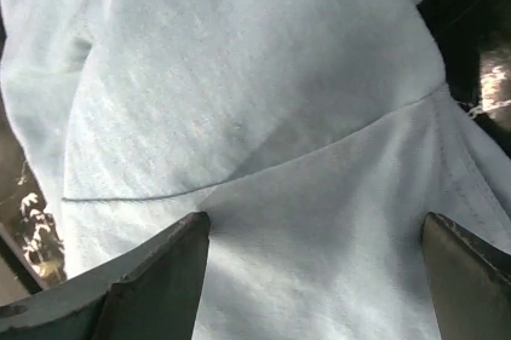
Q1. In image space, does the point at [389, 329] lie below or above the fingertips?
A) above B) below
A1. B) below

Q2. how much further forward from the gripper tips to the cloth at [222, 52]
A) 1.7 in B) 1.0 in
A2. B) 1.0 in

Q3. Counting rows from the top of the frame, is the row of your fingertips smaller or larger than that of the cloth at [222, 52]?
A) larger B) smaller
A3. A) larger

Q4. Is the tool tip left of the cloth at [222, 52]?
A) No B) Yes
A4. A) No

